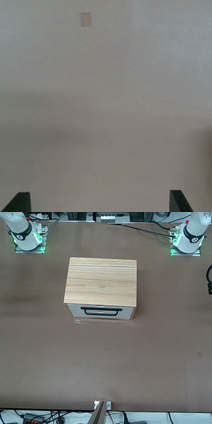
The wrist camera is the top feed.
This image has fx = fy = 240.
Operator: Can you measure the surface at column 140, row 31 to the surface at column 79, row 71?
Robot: 6 inches
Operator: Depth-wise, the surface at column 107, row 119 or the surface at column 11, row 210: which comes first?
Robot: the surface at column 11, row 210
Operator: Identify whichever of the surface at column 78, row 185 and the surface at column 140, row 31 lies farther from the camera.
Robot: the surface at column 78, row 185
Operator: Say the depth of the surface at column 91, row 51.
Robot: 21 inches
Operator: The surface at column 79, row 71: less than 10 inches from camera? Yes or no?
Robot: no
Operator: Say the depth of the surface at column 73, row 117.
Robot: 22 inches
